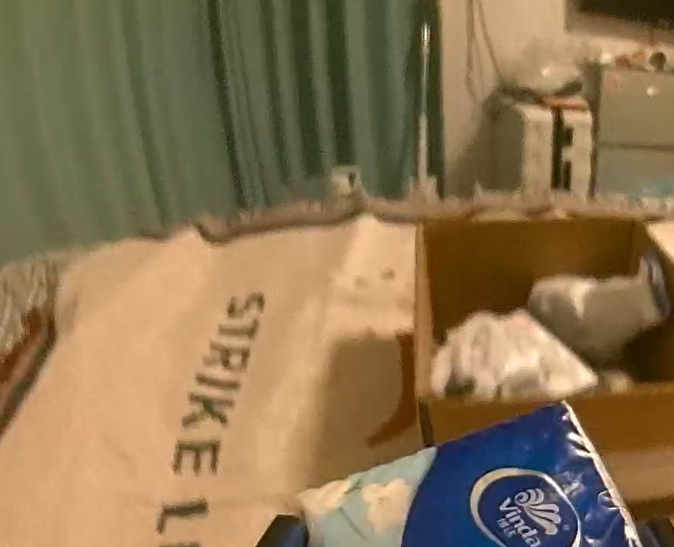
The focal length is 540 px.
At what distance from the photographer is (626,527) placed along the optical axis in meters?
0.086

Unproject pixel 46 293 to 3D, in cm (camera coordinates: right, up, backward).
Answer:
(-40.7, -0.6, -67.7)

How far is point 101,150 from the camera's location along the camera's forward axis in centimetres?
133.0

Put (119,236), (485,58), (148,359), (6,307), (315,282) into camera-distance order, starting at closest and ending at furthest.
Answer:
(148,359), (315,282), (6,307), (119,236), (485,58)

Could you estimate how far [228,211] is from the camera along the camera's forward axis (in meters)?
2.286

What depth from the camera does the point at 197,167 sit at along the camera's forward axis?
1972 mm

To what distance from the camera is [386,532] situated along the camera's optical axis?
10.0 centimetres

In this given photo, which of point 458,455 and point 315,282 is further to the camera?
point 315,282

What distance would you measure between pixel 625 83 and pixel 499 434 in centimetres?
195.5

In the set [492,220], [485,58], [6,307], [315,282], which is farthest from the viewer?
[485,58]

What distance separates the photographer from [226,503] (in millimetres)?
354

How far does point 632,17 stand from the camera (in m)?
1.824

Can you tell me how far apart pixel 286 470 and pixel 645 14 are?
7.459 feet

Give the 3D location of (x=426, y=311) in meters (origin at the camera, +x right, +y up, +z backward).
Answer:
(0.062, -0.026, -0.375)

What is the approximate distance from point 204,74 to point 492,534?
223.5 centimetres

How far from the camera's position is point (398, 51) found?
84.34 inches

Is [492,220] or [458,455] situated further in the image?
[492,220]

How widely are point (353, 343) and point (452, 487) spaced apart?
37.6 cm

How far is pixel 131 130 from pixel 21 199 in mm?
526

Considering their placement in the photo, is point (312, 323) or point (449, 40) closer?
point (312, 323)

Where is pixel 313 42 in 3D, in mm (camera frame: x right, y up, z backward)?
(-143, 969, -2139)

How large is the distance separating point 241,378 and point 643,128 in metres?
1.815

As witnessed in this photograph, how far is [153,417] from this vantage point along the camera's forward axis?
0.431 metres
